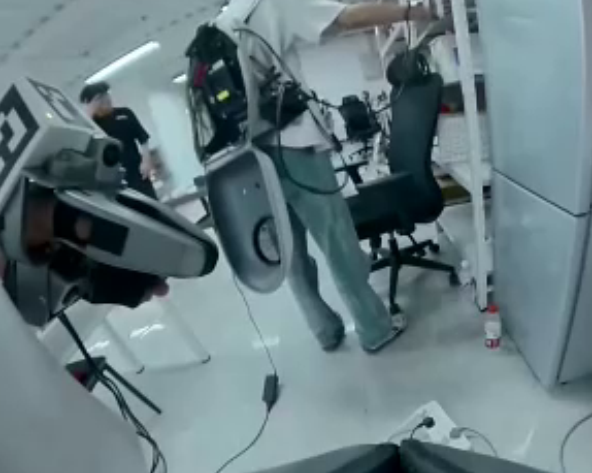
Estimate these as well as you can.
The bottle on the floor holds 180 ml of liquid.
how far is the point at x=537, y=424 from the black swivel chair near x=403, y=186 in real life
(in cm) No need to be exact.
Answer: 119
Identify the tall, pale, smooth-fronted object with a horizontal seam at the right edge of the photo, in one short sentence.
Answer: It looks like a refrigerator.
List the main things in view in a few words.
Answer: Two people, office chair, fridge, shelving, bottle, cables, gripper
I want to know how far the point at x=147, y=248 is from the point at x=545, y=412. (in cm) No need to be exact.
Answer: 124
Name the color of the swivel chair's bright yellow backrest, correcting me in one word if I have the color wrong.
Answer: Black
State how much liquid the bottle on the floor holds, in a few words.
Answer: 180 ml
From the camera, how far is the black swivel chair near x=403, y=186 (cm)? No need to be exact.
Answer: 145
